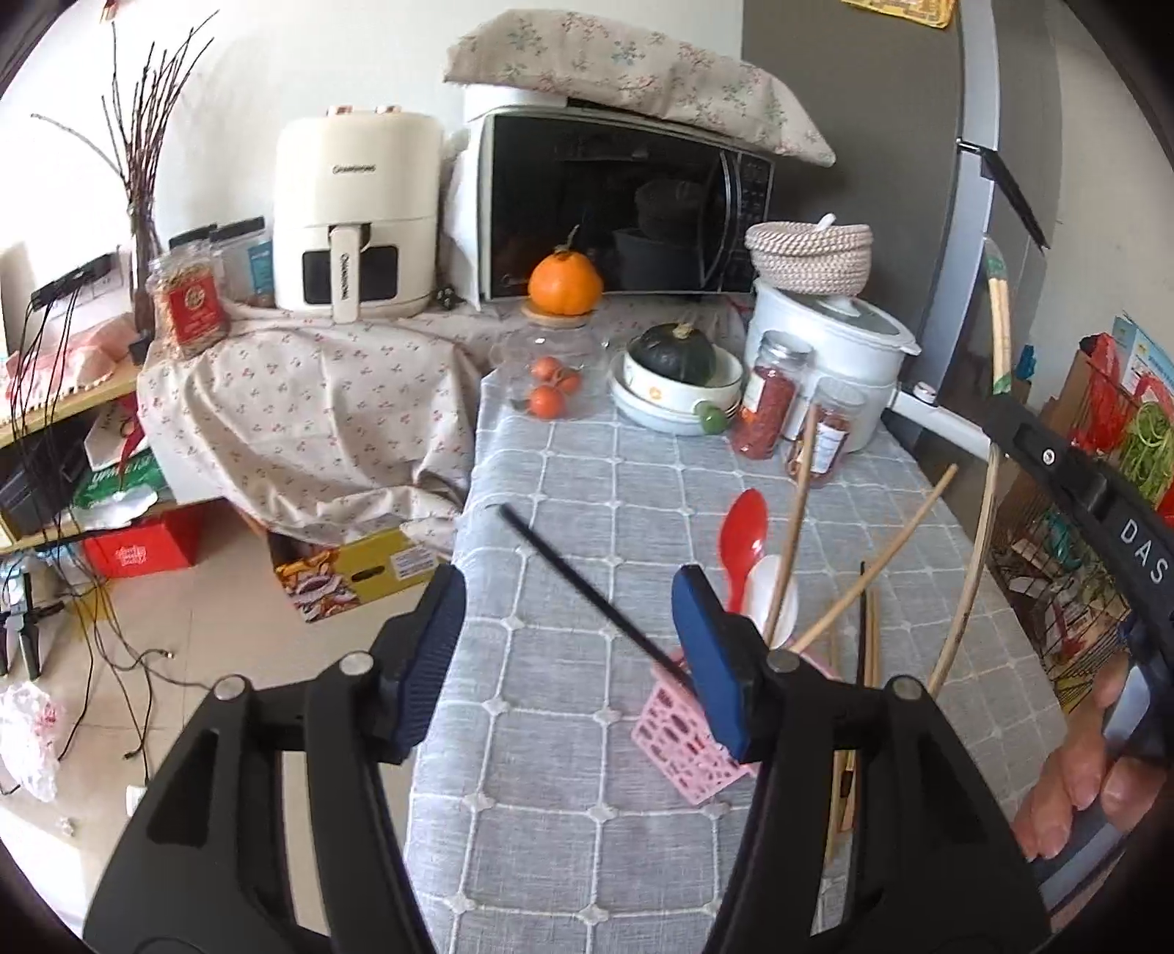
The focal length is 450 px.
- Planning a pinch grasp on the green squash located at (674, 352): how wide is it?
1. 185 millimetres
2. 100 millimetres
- 2
